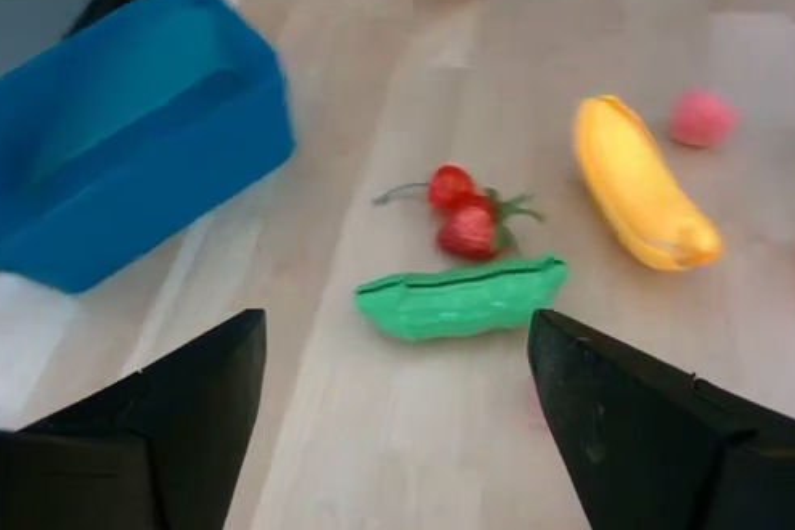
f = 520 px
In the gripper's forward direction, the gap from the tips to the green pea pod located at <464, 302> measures 0.105 metres.
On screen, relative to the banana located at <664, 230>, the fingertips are lower.
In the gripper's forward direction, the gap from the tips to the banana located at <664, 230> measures 0.108 metres.
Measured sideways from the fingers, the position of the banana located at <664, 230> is 0.119 metres to the right.
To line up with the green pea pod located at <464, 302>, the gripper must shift right.
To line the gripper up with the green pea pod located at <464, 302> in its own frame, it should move 0.037 metres to the right and 0.044 metres down.
